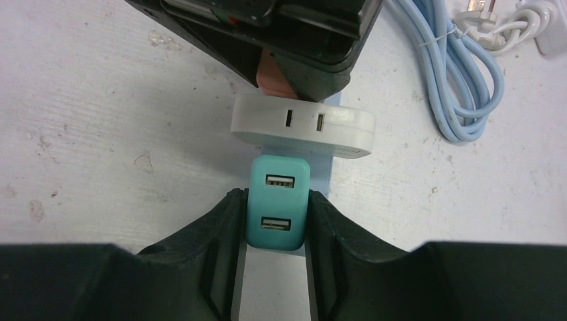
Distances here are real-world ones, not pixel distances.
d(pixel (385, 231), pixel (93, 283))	22.2 centimeters
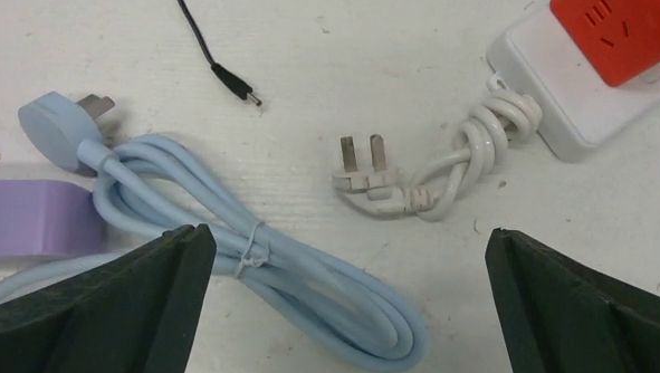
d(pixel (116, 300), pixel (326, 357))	16.3 centimeters
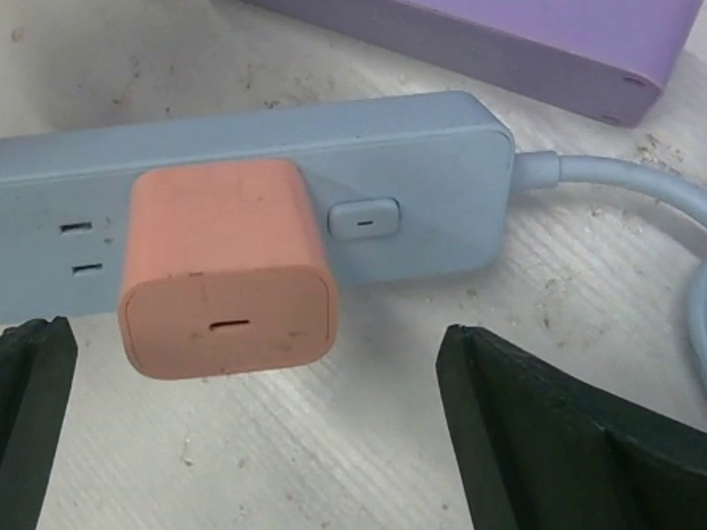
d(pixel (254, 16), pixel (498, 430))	18.7 centimeters
